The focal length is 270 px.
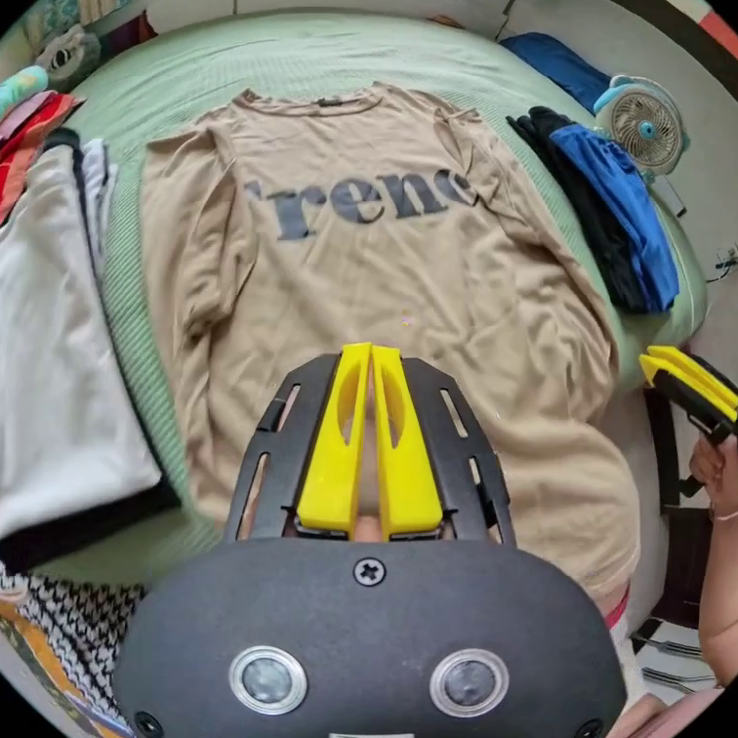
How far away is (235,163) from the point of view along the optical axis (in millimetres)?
242

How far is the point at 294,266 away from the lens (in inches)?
10.22

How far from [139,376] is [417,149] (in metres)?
0.462

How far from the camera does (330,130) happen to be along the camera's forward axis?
306 millimetres

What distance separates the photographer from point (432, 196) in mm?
312

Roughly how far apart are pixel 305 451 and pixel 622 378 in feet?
1.575

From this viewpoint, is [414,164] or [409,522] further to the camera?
[414,164]

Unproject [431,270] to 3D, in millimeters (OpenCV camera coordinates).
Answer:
(70, -109, 289)

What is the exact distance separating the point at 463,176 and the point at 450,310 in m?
0.230

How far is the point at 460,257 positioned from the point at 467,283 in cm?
3.6

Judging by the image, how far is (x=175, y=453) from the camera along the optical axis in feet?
0.715

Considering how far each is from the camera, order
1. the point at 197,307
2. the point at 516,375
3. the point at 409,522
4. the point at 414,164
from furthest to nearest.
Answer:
the point at 414,164
the point at 516,375
the point at 197,307
the point at 409,522

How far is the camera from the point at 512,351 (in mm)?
276

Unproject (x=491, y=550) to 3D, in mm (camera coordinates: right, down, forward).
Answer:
(27, 41, 50)

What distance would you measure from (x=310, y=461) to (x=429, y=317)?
228 mm

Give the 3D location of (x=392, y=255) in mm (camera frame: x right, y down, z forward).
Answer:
(26, -125, 285)

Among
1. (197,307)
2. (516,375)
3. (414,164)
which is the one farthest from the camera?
(414,164)

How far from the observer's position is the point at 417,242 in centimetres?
29.4

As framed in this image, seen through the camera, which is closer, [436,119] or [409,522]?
[409,522]

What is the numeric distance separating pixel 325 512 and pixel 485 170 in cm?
46.2

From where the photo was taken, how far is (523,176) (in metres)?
0.348

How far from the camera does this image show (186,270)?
224 millimetres

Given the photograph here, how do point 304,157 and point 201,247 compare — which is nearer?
point 201,247
